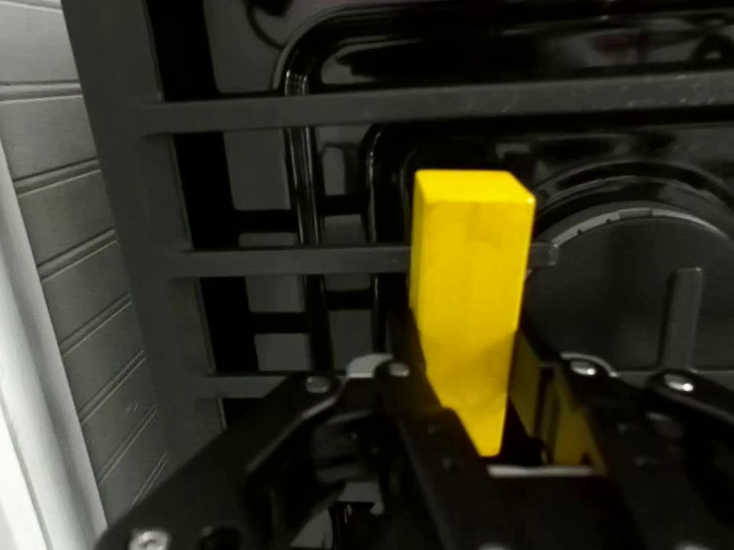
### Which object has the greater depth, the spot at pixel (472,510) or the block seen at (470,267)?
block seen at (470,267)

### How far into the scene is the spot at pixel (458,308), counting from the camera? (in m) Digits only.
0.150

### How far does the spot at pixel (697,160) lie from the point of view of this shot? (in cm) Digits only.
21.9

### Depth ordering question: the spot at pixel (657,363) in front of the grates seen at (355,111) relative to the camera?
No

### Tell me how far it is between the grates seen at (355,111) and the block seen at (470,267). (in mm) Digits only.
65

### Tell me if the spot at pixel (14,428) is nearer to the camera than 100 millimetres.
No

